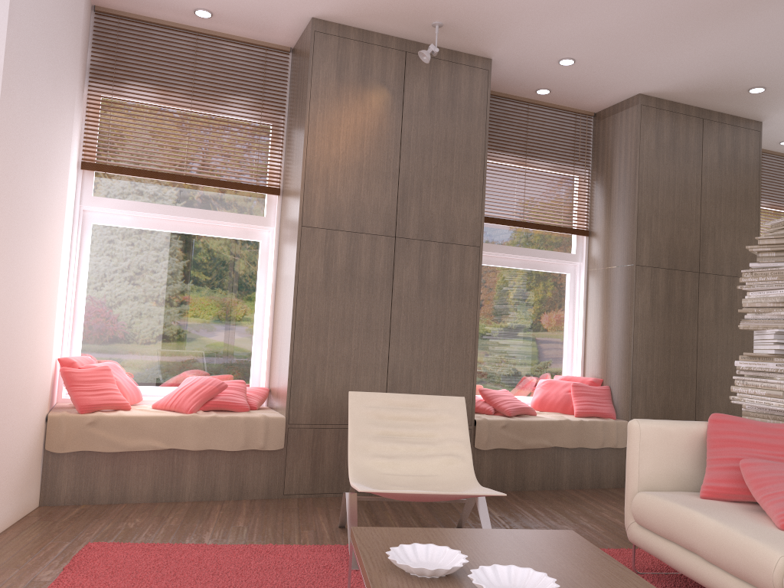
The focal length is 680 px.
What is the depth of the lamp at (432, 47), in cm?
462.5
